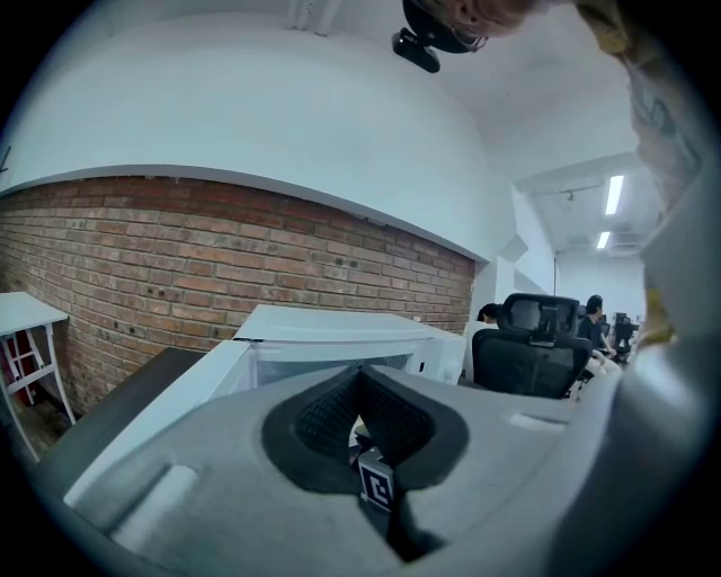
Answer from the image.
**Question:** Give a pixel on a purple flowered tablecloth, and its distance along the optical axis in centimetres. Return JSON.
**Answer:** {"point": null, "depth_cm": null}

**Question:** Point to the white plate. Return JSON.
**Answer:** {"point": null}

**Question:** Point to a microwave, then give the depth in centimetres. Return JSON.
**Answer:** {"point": [327, 327], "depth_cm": 29.9}

